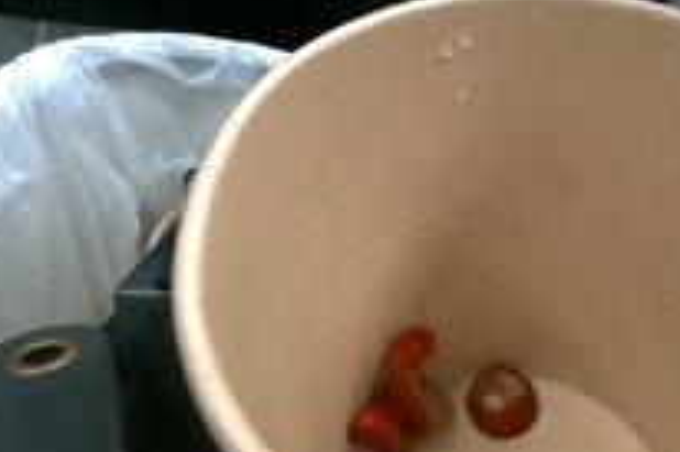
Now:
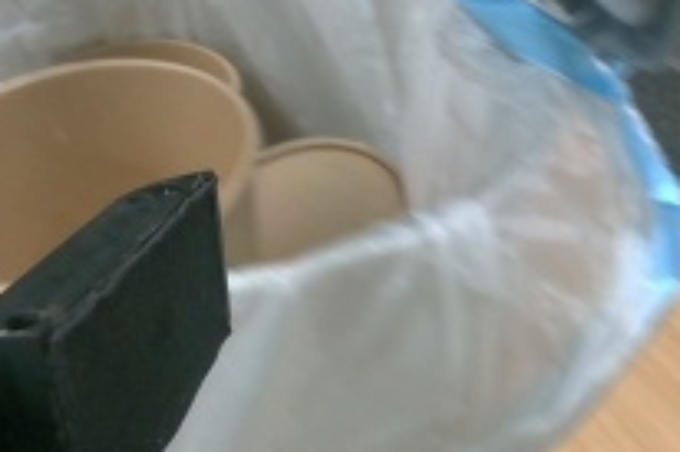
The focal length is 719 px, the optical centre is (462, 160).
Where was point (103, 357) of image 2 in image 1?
on the gripper
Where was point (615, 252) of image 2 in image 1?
out of view
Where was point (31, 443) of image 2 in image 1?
on the gripper
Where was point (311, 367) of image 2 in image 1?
out of view
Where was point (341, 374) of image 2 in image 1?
out of view
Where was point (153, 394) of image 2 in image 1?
on the gripper
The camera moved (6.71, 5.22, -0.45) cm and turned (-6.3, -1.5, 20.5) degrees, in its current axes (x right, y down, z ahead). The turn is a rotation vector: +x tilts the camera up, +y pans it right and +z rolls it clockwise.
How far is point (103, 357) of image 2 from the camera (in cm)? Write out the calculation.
Match in image 1: it moves with the camera, so can't triangulate
Depth by eye ≈ 6.6 cm
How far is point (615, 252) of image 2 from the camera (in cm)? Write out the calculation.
Match in image 1: out of view, so can't triangulate
Depth by eye ≈ 16.6 cm
